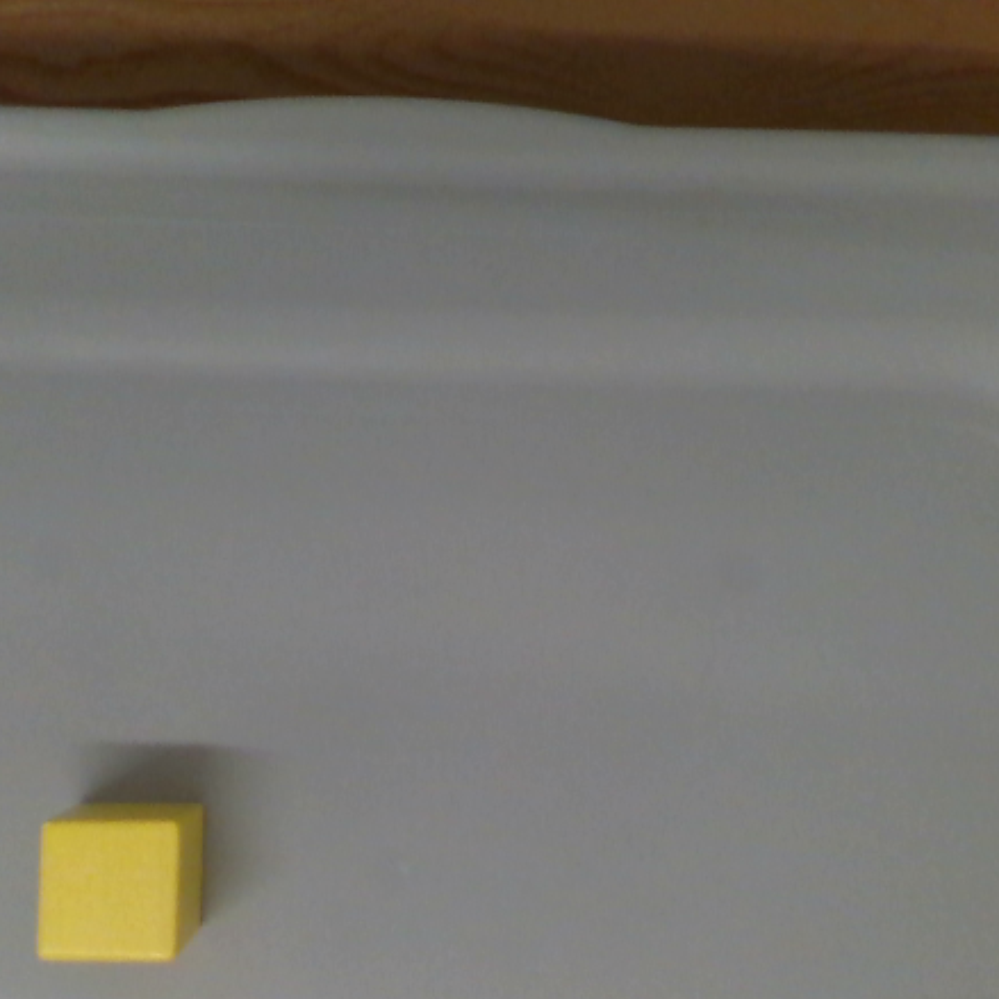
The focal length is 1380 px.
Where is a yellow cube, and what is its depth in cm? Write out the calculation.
Location: (124, 884)
Edges: (39, 882), (201, 882)
Span in the image = 201 − 39 = 162 px
Actual span ≈ 5.3 cm
Depth = focal length × actual span / span in the image = 1380 × 5.3 / 162 = 45.1 cm
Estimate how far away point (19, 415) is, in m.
0.493
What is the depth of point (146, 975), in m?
0.484
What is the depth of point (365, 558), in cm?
49.4
